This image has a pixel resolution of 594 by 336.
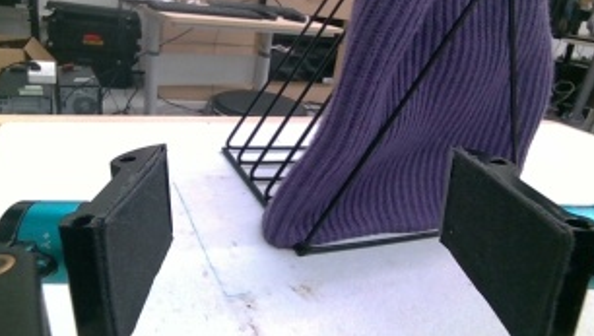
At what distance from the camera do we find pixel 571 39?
198.1 centimetres

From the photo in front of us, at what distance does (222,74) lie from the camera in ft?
6.715

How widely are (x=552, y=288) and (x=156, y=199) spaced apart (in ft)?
0.252

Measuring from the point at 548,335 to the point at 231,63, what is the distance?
6.818 ft

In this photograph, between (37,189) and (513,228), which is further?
(37,189)

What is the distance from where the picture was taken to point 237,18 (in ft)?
5.145

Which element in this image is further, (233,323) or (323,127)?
(323,127)

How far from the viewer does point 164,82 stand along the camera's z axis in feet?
6.225

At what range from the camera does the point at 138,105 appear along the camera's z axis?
96.48 inches

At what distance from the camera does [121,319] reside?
0.239 ft

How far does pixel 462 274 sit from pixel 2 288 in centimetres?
26.5

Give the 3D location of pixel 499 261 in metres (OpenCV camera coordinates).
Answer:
(0.040, 0.018, 0.087)

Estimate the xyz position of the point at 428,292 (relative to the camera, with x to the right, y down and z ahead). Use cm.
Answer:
(7.4, 7.1, 25.0)

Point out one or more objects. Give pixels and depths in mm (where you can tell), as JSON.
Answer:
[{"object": "beanie", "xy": [439, 67], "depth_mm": 263}, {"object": "wire stand", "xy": [282, 136]}]

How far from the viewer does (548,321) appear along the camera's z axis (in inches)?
2.94

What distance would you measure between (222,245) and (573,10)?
13.861ft

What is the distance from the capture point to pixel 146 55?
1.785 meters

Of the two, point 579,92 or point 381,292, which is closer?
point 381,292
